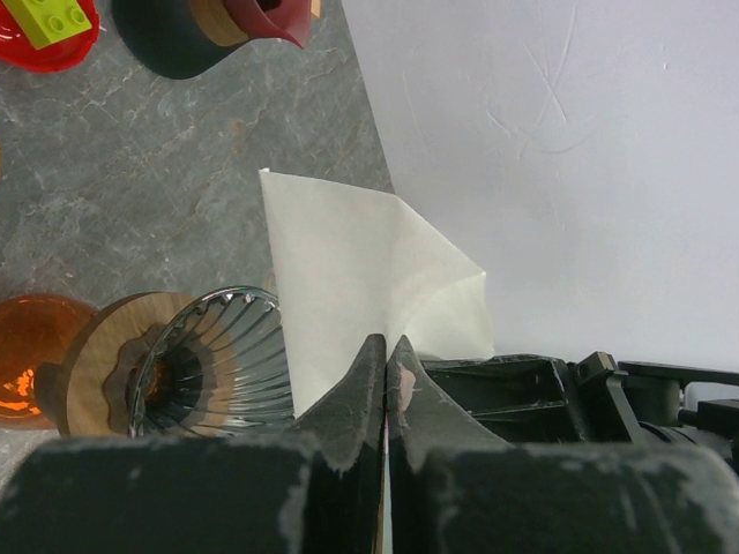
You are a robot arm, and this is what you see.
Question: Compute the depth of the red plate at (1, 37) in camera coordinates. Don't use digits.
Answer: Three hundred seven millimetres

Question: nearer the camera? the spot at (140, 353) or the spot at (103, 444)
Answer: The spot at (103, 444)

Question: Checking: how far is the spot at (468, 54) from the red plate at (1, 37)? Don't use digits.
Answer: Five hundred two millimetres

Question: I want to know how far the spot at (472, 184) is from the camera. Don't use digits.
Answer: Seven hundred thirty-nine millimetres

Question: Would you say the spot at (662, 72) lies more than 200 millimetres from where the camera is? True or false?
Answer: True

Question: Depth to the spot at (435, 412), please. Don't use digits.
Answer: Eighty-six millimetres

